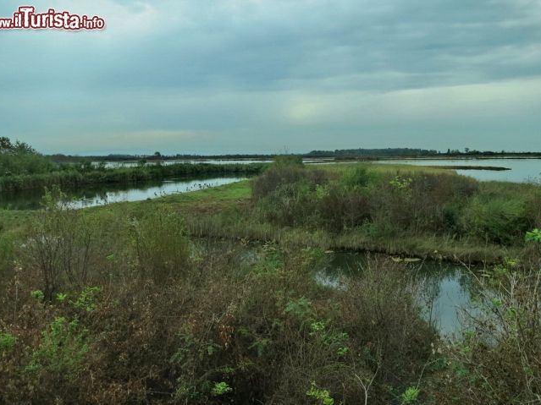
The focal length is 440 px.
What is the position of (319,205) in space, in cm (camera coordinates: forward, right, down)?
(1898, 213, 15)

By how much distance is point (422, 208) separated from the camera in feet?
56.3

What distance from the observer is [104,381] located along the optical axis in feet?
12.1

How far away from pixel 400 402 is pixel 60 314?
3595 millimetres

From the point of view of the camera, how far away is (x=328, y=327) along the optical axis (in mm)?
5260

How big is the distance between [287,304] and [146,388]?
1.67m

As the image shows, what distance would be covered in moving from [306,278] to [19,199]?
121 feet

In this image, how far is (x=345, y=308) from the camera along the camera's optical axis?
5.68m

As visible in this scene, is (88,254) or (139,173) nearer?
(88,254)

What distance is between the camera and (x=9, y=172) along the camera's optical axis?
163ft

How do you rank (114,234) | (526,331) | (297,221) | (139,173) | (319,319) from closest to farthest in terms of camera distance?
(526,331) < (319,319) < (114,234) < (297,221) < (139,173)

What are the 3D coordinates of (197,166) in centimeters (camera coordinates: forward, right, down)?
(7934, -1304, -637)

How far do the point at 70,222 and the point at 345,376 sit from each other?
441cm

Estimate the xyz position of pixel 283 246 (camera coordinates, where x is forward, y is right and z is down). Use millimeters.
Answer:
(7329, 213, 734)

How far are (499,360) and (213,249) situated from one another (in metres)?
4.87

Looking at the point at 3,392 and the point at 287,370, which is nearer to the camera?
the point at 3,392

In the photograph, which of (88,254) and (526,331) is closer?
(526,331)

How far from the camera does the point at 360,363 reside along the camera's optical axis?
4557 millimetres

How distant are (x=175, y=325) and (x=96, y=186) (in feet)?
173

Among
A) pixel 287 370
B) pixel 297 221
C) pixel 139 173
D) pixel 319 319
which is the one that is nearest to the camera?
pixel 287 370

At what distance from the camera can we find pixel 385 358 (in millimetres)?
5074

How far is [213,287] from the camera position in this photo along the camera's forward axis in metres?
4.76

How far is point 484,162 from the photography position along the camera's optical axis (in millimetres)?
57261
